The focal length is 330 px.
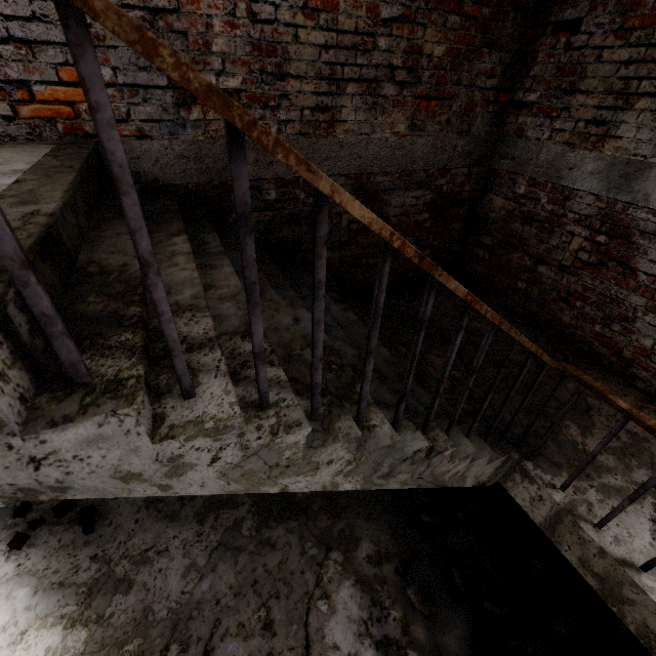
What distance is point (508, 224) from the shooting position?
12.2 ft

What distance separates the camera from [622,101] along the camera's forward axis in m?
2.60

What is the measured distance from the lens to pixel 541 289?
353 cm

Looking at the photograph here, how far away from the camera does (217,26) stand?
218 centimetres

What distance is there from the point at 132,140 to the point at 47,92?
1.56ft

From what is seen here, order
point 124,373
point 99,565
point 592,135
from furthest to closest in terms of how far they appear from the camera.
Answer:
point 99,565 > point 592,135 > point 124,373

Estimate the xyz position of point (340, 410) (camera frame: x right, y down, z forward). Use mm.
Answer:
(50, 319, 1269)

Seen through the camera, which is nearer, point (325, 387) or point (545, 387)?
point (325, 387)

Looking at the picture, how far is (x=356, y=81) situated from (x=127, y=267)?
8.34 ft

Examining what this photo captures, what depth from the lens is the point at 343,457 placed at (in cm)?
123

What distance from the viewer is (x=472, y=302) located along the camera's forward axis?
117cm

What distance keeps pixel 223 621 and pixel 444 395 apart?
2811 millimetres

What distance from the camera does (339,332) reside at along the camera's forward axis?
2.14 metres

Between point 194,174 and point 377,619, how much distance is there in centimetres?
417

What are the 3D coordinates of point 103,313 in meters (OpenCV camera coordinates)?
(-0.67, -0.04, 0.98)

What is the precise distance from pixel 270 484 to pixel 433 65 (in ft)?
11.6

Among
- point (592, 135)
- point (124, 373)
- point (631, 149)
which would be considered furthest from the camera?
point (592, 135)

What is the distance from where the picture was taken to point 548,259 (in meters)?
3.39

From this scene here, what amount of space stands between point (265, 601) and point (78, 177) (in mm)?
3622

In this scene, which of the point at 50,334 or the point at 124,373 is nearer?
the point at 50,334

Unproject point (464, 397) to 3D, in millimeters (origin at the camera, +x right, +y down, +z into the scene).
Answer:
(686, 347, 1646)

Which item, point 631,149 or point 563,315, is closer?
point 631,149

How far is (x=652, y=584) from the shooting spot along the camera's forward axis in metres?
1.76
